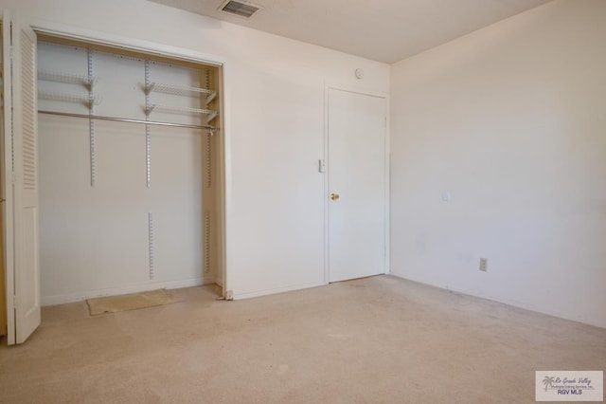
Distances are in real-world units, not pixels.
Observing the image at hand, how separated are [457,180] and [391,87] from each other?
147 centimetres

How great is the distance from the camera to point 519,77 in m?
3.07

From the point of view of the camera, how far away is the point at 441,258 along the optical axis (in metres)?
3.75

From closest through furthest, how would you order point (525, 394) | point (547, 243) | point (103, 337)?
point (525, 394)
point (103, 337)
point (547, 243)

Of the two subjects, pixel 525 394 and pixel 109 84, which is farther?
pixel 109 84

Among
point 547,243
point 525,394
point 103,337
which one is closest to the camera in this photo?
point 525,394

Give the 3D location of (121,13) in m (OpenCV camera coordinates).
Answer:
(-1.45, -1.50, 2.81)

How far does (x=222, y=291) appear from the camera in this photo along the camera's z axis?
351 centimetres

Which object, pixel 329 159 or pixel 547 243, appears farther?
pixel 329 159

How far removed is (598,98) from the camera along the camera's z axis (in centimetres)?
262

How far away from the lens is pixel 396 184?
4.28 m

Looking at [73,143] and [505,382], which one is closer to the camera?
[505,382]

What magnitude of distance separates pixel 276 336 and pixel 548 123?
2.76 metres

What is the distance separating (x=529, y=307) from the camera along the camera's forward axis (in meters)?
3.01

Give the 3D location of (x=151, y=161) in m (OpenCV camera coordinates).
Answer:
(-1.54, -0.41, 3.58)

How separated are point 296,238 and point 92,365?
2071mm

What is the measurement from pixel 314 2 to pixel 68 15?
188 centimetres

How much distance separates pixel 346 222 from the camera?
402 centimetres

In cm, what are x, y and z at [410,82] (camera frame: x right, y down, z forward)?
(125, -138, 407)

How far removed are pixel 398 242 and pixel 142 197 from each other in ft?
9.57

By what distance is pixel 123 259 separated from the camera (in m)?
3.44

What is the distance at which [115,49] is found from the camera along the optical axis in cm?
312

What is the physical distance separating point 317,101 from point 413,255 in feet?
6.74
